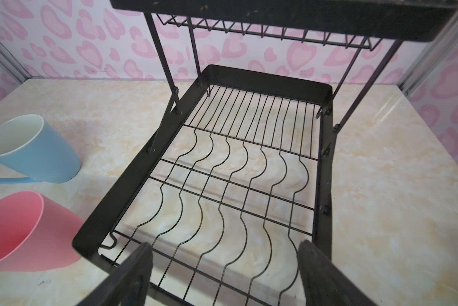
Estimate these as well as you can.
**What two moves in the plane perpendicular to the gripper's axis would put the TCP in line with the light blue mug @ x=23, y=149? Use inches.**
It's 11.9 inches left and 0.8 inches down in the gripper's frame.

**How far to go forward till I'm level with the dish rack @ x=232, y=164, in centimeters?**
21.0 centimeters ahead.

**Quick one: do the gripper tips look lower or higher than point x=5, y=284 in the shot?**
The gripper tips are higher in the shot.

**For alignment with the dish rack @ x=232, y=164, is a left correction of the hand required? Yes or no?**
no

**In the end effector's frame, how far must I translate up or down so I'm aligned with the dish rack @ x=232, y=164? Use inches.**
The gripper's vertical error to the dish rack @ x=232, y=164, expressed in its own frame, is 2.7 inches down.

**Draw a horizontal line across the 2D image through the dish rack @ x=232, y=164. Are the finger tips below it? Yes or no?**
Yes.

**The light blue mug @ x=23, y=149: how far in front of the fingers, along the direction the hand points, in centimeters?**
Close to 16.7 centimeters.

